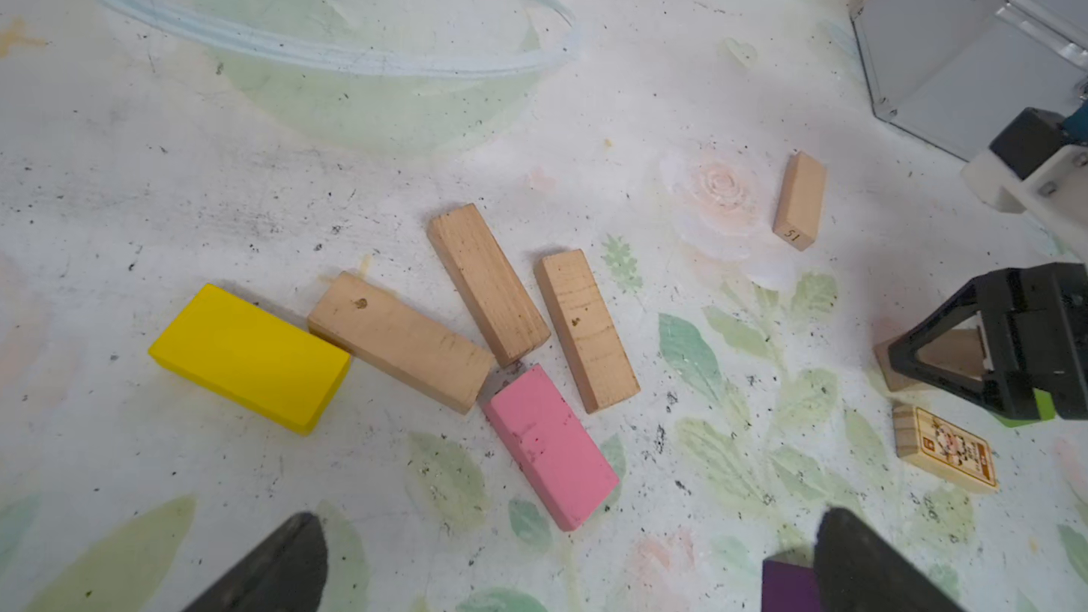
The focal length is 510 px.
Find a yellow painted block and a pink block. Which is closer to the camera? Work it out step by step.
Yellow painted block: at (225, 344), depth ≈ 19.0 cm
Pink block: at (569, 473), depth ≈ 21.4 cm
Comparison: 19.0 < 21.4
Closer to the camera: yellow painted block
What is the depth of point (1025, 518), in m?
0.314
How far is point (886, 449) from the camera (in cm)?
30.0
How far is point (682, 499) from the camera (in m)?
0.242
